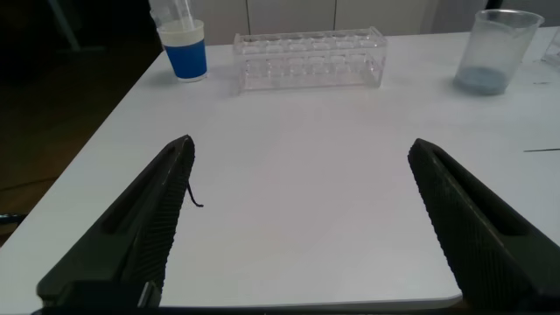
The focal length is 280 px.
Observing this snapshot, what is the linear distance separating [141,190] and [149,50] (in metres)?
3.233

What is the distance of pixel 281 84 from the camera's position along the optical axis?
471 millimetres

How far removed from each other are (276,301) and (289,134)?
0.708 ft

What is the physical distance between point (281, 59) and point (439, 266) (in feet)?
1.144

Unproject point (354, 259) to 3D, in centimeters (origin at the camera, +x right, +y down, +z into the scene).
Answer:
(6.7, 8.6, 23.8)

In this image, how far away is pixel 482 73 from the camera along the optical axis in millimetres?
415

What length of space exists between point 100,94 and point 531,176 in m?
2.569

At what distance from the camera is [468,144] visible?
34.4cm

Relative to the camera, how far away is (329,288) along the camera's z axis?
220 mm

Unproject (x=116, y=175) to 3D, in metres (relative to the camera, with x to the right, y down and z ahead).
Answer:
(-0.187, 0.022, 0.333)

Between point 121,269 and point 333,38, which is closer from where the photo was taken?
point 121,269

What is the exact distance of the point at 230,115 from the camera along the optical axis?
0.423m

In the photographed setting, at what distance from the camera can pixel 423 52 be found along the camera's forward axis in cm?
56.9

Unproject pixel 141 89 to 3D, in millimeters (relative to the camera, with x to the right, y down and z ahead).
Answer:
(-239, -120, 503)

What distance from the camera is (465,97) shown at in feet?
1.412

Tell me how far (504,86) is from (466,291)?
0.471 m

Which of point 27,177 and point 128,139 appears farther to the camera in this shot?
point 27,177

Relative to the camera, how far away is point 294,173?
32.0 centimetres

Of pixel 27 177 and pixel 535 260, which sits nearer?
pixel 535 260

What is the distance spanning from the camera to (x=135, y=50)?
113.55 inches

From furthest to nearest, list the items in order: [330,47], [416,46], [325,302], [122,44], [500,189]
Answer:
[122,44]
[416,46]
[330,47]
[500,189]
[325,302]

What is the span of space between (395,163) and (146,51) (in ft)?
10.157

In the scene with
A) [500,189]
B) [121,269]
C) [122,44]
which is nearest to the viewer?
[121,269]
